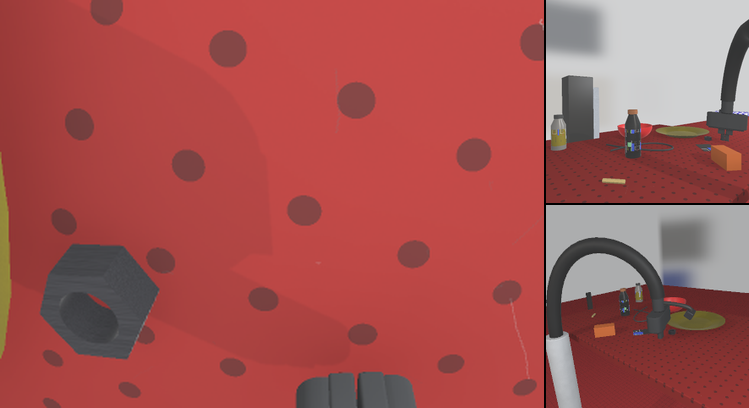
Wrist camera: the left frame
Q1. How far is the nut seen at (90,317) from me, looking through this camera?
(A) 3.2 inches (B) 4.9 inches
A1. B

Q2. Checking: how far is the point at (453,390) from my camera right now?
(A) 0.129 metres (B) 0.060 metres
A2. A

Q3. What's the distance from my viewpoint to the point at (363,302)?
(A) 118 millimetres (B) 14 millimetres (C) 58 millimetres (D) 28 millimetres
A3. A

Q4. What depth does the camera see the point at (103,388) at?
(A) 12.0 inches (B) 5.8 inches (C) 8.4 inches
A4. B

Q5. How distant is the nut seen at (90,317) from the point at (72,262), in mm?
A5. 20 millimetres

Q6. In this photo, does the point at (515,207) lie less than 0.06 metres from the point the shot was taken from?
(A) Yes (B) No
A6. B

